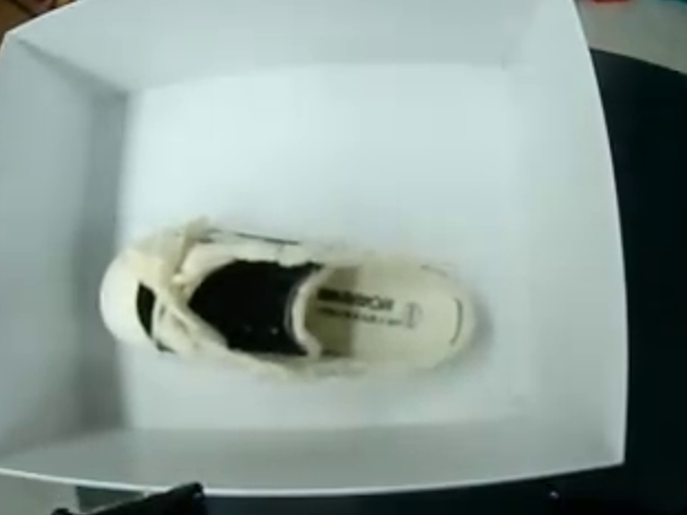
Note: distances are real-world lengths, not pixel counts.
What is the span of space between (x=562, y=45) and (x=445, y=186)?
0.143 meters

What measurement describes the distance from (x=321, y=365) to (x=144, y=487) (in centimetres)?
12.4

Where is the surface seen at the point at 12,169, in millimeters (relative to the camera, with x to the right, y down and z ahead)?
(-237, -73, 270)

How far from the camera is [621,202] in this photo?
1.132 ft

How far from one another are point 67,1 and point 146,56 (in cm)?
129.7

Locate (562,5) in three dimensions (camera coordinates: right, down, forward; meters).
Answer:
(0.128, -0.160, 0.234)

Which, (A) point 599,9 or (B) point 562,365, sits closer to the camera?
(B) point 562,365

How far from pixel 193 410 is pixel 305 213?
0.573ft

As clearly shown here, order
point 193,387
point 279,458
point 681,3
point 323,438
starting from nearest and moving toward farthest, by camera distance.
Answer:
point 279,458 → point 323,438 → point 193,387 → point 681,3

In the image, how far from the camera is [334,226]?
1.149 feet

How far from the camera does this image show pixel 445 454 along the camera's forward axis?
24.1 cm

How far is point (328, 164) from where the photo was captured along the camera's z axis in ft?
1.173

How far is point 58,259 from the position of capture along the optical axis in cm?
33.1

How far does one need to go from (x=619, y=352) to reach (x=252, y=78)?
1.111ft

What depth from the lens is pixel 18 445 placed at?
0.815 ft

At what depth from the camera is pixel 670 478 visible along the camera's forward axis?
0.306 meters

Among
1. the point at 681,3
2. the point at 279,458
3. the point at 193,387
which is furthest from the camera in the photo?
the point at 681,3

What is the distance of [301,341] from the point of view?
258mm

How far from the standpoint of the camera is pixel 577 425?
0.780ft

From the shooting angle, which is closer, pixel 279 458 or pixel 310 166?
pixel 279 458

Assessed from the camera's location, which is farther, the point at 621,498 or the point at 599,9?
the point at 599,9

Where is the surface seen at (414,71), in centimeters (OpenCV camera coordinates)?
(5.6, -15.7, 36.6)

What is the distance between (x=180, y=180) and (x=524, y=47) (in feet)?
0.944
